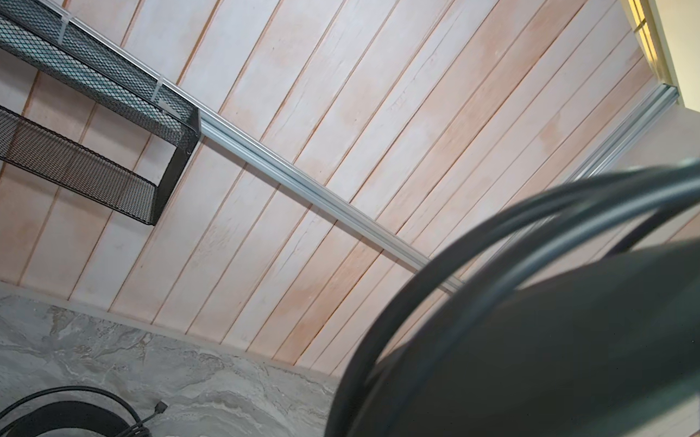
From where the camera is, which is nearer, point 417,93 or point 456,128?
point 417,93

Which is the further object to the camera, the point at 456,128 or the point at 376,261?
the point at 376,261

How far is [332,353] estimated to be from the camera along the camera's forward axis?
3.004ft

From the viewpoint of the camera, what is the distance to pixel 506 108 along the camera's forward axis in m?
0.755

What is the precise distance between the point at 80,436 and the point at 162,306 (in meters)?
0.267

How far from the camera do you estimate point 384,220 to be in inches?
30.85

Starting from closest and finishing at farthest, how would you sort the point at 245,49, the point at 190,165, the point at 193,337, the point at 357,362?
the point at 357,362 → the point at 245,49 → the point at 190,165 → the point at 193,337

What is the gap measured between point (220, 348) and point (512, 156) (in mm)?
724

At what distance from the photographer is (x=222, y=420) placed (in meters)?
0.598

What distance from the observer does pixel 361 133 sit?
0.680m

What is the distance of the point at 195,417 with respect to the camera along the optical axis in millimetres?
570

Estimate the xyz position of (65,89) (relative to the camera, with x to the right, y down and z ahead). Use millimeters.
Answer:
(-383, -160, 499)

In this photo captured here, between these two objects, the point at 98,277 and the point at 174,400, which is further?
the point at 98,277

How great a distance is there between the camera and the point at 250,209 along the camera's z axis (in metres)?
0.667

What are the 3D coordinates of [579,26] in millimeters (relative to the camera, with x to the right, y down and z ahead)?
(414, -319, 721)

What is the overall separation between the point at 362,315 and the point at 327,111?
18.62 inches

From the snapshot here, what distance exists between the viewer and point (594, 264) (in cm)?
7.8

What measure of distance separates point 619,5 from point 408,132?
0.434 m

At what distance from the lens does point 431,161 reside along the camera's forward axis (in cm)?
75.7

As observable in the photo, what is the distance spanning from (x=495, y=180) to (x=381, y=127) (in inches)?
12.05

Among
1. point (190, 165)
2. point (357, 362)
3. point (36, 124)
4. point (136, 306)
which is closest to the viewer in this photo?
point (357, 362)

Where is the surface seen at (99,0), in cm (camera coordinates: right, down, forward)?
(-31.0, -24.9, 47.3)

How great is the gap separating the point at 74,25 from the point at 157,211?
213mm
